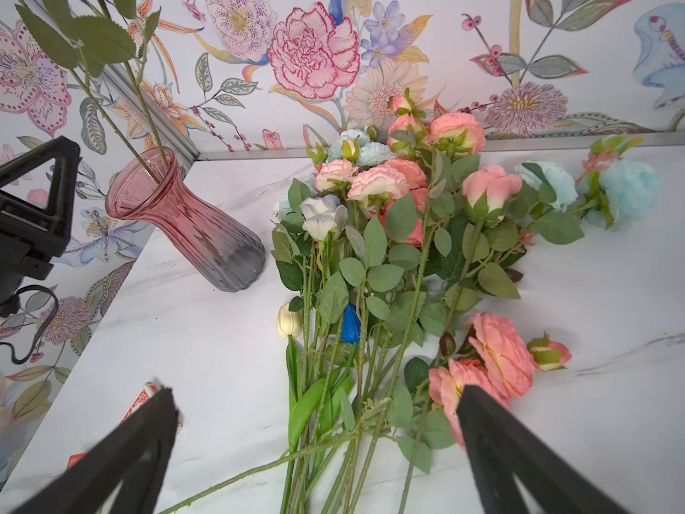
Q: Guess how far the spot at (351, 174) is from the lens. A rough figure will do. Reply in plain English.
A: About 387 mm from the camera.
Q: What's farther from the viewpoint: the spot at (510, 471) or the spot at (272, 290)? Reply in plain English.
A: The spot at (272, 290) is further away.
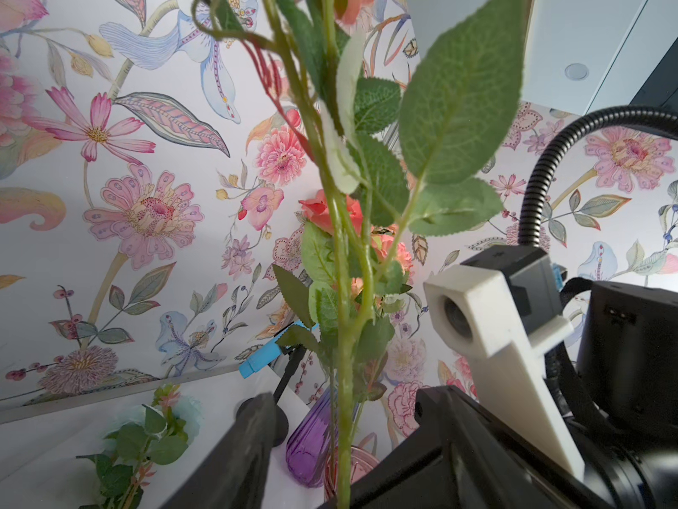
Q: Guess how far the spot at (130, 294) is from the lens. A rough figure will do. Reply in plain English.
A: About 476 mm from the camera.
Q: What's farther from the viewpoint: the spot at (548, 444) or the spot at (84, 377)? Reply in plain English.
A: The spot at (84, 377) is further away.
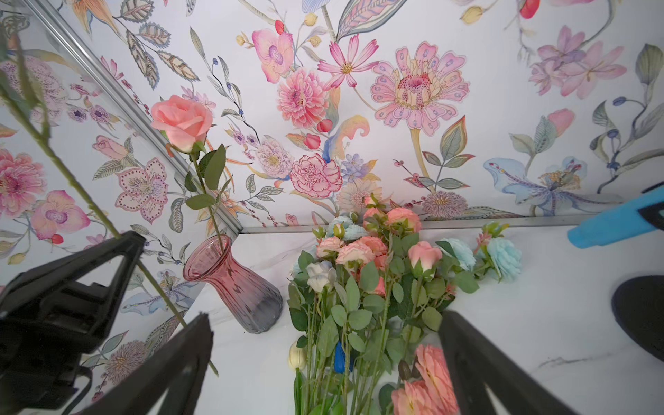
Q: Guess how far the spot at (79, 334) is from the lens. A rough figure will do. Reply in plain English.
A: About 173 mm from the camera.
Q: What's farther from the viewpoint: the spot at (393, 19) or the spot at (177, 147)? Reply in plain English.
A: The spot at (393, 19) is further away.
